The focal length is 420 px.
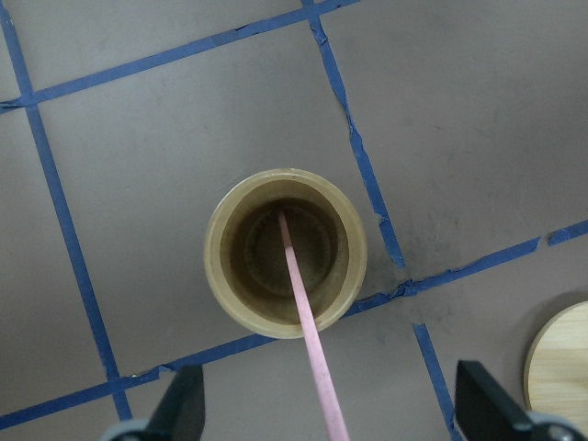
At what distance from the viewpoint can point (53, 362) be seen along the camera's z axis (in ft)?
1.080

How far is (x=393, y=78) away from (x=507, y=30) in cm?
10.2

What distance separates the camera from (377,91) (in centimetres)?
34.3

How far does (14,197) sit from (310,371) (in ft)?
0.890

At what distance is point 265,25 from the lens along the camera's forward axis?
346 millimetres

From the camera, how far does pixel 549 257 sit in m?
0.336

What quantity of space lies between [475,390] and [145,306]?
0.877ft

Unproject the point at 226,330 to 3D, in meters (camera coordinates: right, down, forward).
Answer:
(-0.057, 0.088, 0.331)

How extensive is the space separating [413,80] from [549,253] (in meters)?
0.175

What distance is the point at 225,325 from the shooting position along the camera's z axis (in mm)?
332

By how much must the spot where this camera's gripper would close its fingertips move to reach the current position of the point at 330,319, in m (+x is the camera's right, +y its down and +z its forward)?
(0.005, -0.009, 0.054)

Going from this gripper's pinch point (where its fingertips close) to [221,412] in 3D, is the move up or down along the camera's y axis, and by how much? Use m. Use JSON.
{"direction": "down", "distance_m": 0.091}

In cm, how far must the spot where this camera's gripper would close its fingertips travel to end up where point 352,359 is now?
18.1

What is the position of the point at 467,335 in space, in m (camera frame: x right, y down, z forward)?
(0.131, 0.093, 0.332)

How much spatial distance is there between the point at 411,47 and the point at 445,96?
0.048m

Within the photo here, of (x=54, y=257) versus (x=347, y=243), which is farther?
(x=54, y=257)

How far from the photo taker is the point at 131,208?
336 mm

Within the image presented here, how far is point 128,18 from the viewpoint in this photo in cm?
34.5

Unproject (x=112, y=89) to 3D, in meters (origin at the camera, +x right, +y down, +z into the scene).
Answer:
(-0.151, -0.103, 0.342)

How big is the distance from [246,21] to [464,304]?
28.6 cm

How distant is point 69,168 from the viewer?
338mm

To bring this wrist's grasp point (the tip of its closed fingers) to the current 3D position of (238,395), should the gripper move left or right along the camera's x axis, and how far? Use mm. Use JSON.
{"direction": "left", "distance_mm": 58}

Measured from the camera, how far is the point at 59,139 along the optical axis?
1.113 ft

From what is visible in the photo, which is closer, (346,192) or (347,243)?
(347,243)
